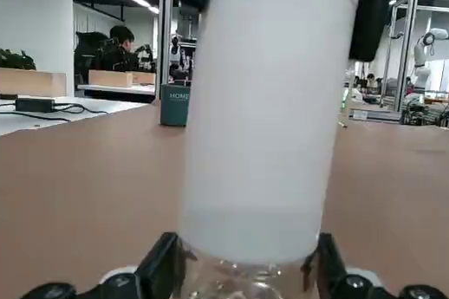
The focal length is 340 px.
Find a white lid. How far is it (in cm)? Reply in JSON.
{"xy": [265, 88], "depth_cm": 11.1}
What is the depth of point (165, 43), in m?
1.292
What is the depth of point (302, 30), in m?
0.109
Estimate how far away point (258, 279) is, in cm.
12.1
